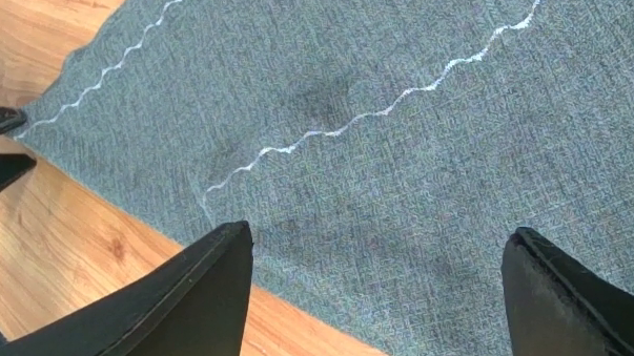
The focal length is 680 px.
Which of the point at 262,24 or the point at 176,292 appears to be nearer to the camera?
the point at 176,292

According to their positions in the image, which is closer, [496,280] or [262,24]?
[496,280]

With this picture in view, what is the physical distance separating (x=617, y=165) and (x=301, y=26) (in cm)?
16.0

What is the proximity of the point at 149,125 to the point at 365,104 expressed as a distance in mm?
160

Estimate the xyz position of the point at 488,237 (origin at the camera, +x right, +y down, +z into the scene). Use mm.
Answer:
(63, 22, 245)

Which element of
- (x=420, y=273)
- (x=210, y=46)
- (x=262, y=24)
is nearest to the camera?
(x=420, y=273)

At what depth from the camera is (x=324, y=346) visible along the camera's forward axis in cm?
30.1

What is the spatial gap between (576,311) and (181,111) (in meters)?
0.310

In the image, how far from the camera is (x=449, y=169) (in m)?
0.257

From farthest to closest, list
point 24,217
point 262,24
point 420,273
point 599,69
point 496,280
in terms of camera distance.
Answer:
point 24,217 > point 262,24 > point 420,273 > point 496,280 > point 599,69

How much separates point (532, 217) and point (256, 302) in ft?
0.498

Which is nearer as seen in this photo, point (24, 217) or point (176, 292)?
point (176, 292)

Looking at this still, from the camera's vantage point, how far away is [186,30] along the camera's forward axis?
37.7cm

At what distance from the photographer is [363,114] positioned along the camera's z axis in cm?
28.7

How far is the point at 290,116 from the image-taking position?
1.041 ft

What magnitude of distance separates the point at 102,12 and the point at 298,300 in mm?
247

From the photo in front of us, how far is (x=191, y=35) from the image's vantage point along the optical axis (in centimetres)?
37.4

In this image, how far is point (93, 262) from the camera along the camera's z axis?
17.22 inches

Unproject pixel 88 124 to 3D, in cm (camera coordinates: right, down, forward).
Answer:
(-14.3, -3.4, 44.3)

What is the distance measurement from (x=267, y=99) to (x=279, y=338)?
11.3 centimetres

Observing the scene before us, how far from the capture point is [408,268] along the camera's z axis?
0.876 ft

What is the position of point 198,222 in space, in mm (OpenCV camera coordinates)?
(-60, 23, 357)

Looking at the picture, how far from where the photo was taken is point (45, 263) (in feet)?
1.578
